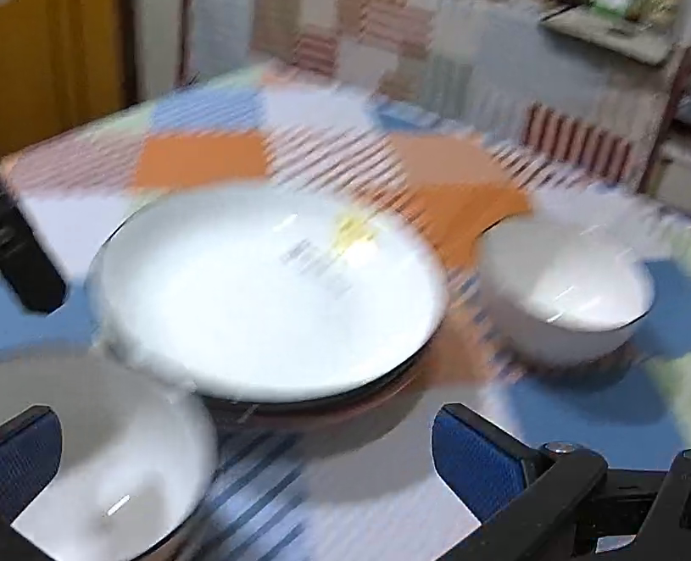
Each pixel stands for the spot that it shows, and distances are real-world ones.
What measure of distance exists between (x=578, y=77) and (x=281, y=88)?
2.585 ft

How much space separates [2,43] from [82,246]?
0.425 meters

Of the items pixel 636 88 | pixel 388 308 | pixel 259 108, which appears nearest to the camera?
pixel 388 308

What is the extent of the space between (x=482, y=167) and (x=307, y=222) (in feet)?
0.877

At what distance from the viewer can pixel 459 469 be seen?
12.1 centimetres

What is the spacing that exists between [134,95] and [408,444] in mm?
702

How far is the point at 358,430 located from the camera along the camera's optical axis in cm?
34.8

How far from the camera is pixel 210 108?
0.693m

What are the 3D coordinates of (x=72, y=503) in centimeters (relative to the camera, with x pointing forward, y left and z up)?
(26.1, 12.2, -10.4)

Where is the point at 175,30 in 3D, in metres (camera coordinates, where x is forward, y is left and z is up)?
(1.827, 0.512, 0.785)

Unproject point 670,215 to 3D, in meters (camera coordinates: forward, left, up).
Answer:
(0.613, -0.349, 0.066)

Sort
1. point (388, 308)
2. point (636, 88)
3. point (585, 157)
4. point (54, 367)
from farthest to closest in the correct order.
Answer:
point (585, 157) > point (636, 88) > point (388, 308) > point (54, 367)

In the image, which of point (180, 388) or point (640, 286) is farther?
point (640, 286)

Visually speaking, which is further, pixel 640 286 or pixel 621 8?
pixel 621 8

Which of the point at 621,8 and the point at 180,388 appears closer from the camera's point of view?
the point at 180,388

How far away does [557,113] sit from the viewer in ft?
4.342

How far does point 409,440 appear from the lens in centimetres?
34.6

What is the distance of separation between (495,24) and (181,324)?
46.72 inches

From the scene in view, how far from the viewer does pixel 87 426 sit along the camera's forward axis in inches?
10.76

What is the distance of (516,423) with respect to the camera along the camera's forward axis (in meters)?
0.364

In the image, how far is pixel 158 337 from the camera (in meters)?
0.365

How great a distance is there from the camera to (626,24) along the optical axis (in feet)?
4.584

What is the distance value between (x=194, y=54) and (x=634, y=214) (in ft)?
5.143
